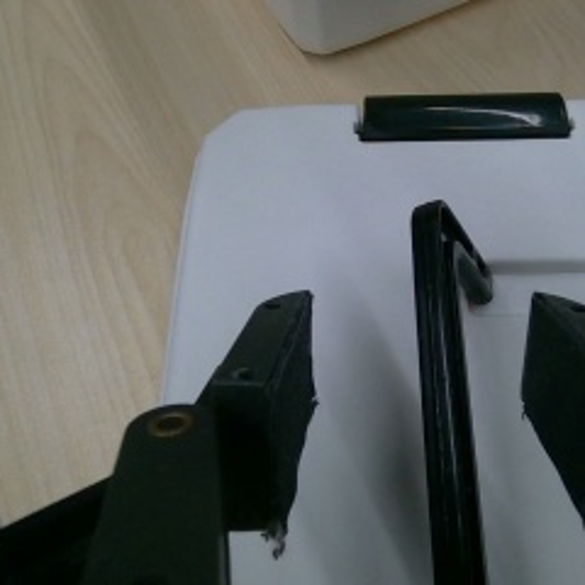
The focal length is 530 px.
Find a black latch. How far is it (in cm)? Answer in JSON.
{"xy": [461, 118], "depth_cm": 16.9}
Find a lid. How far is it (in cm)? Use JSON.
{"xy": [254, 193], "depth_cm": 16.4}
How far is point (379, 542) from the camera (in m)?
0.13
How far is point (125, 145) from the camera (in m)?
0.20
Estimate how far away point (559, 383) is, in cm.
8.5
